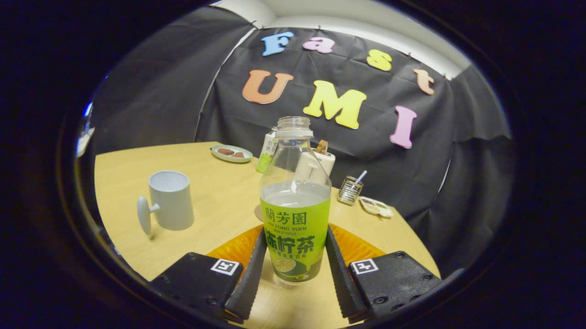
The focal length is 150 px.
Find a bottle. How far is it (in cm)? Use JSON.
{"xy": [295, 188], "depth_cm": 11.1}
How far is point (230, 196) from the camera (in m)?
0.370
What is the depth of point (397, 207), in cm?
72.9
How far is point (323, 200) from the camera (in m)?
0.114
